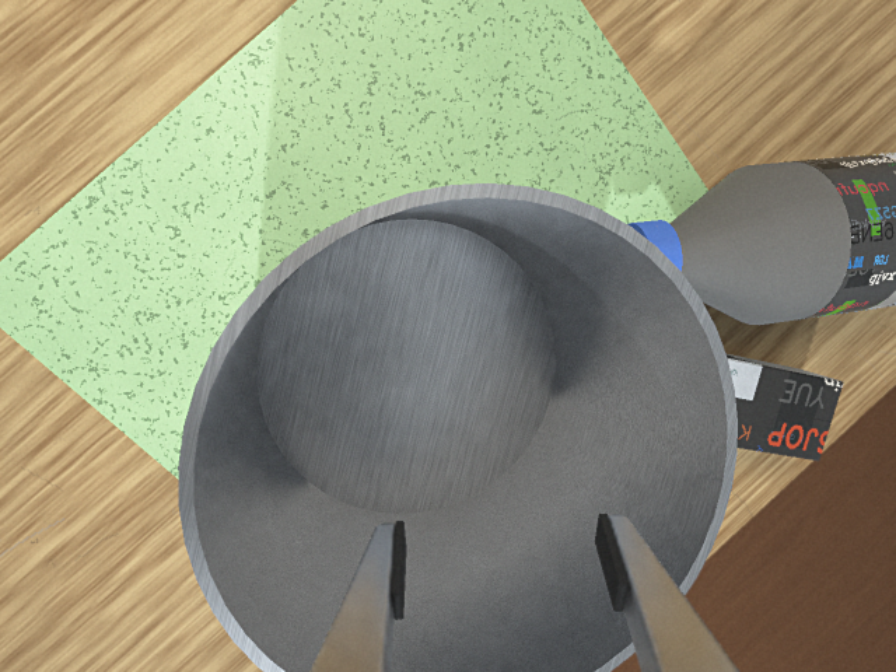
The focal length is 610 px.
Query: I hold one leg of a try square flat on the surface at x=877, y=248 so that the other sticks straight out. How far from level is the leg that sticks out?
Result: About 86°
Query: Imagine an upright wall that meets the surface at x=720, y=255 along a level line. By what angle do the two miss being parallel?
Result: About 60°
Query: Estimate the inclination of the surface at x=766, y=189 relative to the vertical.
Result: About 32°
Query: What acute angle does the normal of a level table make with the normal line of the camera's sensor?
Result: About 16°
